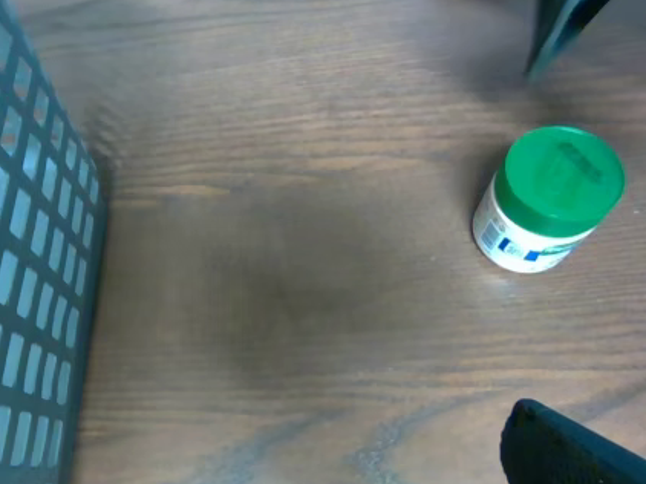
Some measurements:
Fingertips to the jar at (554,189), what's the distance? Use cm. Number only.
26.8
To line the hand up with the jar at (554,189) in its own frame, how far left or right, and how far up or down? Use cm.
right by 17.3, down by 2.2
